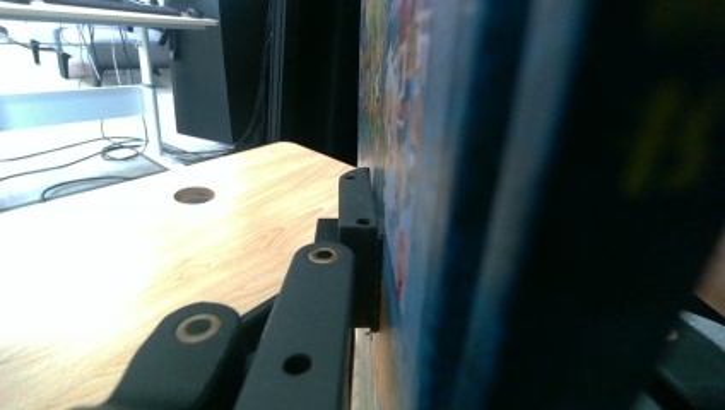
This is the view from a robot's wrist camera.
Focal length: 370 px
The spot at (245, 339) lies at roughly 70 millimetres from the camera.
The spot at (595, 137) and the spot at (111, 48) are 2907 millimetres apart.
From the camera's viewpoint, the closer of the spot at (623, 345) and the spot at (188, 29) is the spot at (623, 345).
